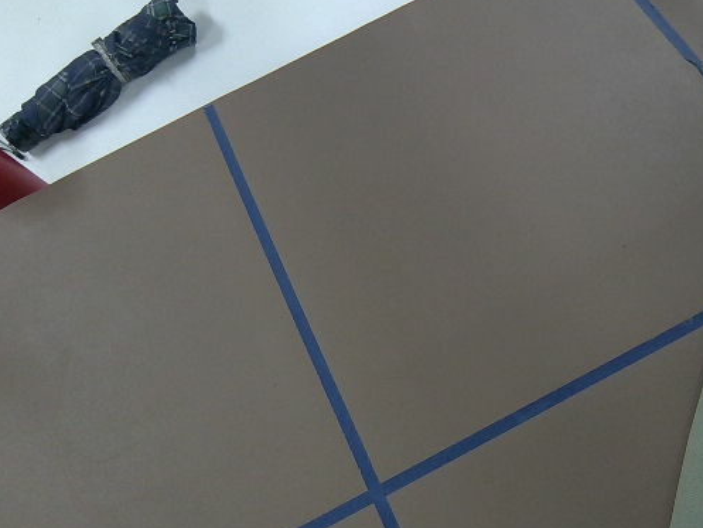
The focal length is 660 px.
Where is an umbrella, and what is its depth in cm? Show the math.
Position in the image: (85, 88)
Edge pixels: (80, 55), (113, 99)
Size in the image = sqrt((113 - 80)^2 + (99 - 55)^2) = 55 px
Real size ≈ 5.9 cm
Distance from the camera = focal length * real size / size in the image = 660 * 5.9 / 55 = 70.8 cm
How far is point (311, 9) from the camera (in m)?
0.777
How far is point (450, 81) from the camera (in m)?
0.599
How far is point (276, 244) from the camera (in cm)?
56.5
